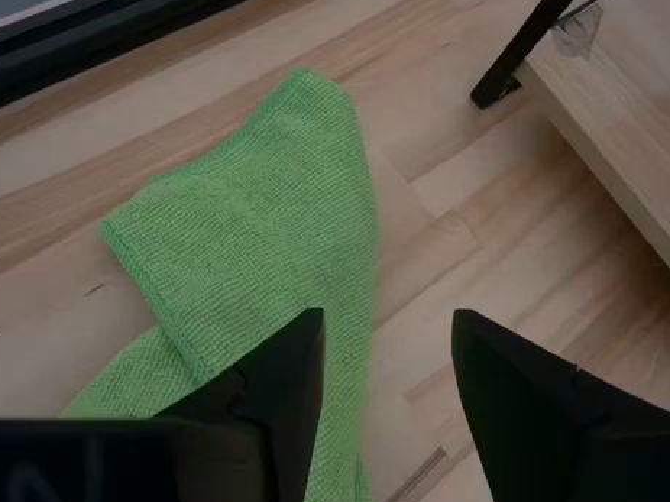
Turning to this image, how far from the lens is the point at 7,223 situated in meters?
0.198

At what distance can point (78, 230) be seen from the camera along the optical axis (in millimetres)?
203

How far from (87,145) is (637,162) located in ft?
0.846

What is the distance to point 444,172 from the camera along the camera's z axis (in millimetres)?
247

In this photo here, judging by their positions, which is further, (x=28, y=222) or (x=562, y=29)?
(x=562, y=29)

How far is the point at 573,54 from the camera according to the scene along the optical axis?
0.231 m

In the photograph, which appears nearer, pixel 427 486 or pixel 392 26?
pixel 427 486

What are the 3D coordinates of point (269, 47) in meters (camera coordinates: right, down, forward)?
(-0.034, -0.107, 0.247)

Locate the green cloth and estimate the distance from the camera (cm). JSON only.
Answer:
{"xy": [262, 265], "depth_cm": 18.3}

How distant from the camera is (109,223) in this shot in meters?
0.190

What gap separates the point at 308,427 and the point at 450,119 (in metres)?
0.211

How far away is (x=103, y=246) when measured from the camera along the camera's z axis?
0.666 ft

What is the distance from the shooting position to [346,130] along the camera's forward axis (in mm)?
213

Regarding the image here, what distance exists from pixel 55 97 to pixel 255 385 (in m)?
0.208

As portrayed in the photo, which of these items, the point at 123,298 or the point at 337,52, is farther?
the point at 337,52

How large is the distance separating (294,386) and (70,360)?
0.505ft

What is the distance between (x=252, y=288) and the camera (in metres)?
0.178

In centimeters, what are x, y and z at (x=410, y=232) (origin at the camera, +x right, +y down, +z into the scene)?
(3.8, -0.9, 23.3)
